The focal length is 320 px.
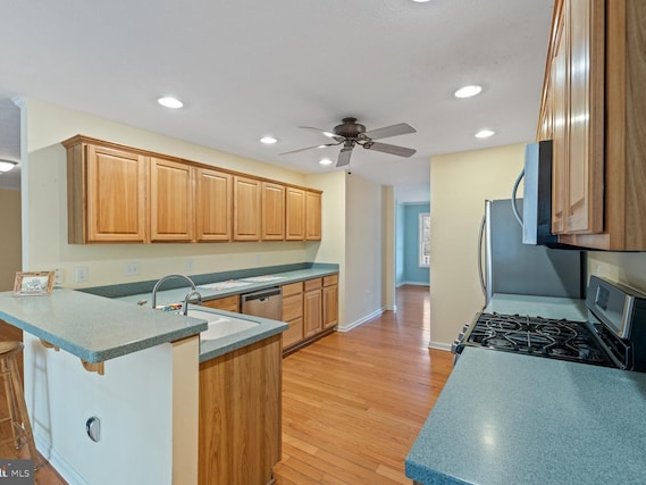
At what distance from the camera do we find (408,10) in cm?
139

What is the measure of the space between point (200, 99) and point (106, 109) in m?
0.81

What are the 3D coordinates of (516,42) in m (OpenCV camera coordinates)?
(0.98, -1.01, 1.63)

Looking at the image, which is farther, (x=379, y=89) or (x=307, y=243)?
(x=307, y=243)

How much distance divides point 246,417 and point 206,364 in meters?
0.43

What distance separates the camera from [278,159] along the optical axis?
405cm

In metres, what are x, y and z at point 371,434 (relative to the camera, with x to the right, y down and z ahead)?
(0.35, 1.36, 2.26)

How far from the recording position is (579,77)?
0.70 metres

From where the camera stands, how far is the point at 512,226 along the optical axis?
264cm

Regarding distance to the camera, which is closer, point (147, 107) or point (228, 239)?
point (147, 107)

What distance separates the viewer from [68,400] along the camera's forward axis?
1.80m

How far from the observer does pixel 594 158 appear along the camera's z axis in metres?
0.57

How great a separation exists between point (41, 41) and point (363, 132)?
1967mm

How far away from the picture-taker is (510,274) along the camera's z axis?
2.64 metres

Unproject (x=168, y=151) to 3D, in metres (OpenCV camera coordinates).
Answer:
(-1.52, -0.89, 3.11)

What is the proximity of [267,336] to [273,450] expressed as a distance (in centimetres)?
66

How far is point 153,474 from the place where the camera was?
1.30m

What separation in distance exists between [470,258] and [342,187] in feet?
6.53

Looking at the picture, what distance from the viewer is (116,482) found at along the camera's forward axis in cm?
150

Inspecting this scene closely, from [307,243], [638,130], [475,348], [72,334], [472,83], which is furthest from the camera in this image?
[307,243]

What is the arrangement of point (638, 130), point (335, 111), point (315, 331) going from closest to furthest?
point (638, 130) < point (335, 111) < point (315, 331)

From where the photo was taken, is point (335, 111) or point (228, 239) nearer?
point (335, 111)

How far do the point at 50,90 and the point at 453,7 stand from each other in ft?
8.14
